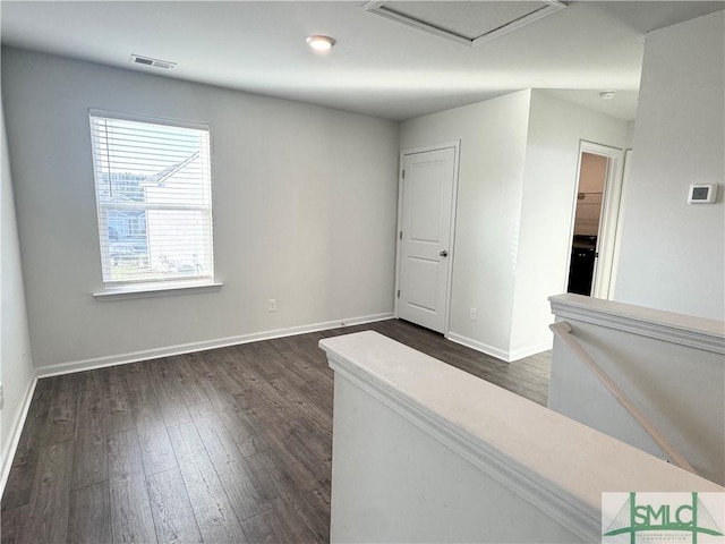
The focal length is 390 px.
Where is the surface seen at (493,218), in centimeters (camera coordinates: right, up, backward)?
(127, 52, -374)

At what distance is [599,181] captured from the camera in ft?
18.0

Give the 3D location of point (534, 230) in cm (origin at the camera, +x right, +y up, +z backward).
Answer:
(163, 39, -367)

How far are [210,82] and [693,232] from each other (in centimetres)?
368

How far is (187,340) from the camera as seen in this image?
3643 mm

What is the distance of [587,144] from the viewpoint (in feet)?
13.0

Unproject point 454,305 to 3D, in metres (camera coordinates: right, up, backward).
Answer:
(1.00, -0.36, -4.18)

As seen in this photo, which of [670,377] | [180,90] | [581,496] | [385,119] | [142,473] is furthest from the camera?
[385,119]

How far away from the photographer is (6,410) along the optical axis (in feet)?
6.91

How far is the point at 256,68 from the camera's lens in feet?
9.73

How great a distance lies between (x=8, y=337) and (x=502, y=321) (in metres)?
3.71

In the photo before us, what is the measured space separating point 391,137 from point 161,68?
8.35 feet

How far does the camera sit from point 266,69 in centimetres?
299

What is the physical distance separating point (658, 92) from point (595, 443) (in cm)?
243

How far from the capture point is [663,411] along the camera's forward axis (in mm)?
1729

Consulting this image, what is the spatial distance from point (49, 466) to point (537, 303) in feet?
12.9

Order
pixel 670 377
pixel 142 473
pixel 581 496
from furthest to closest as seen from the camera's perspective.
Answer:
pixel 142 473 → pixel 670 377 → pixel 581 496

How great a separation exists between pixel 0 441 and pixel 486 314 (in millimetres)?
3639

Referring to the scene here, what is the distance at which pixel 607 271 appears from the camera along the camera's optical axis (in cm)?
462

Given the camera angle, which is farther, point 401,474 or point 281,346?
point 281,346

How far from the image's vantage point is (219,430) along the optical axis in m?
2.40

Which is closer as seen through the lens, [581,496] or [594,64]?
[581,496]

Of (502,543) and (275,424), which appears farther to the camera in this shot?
(275,424)
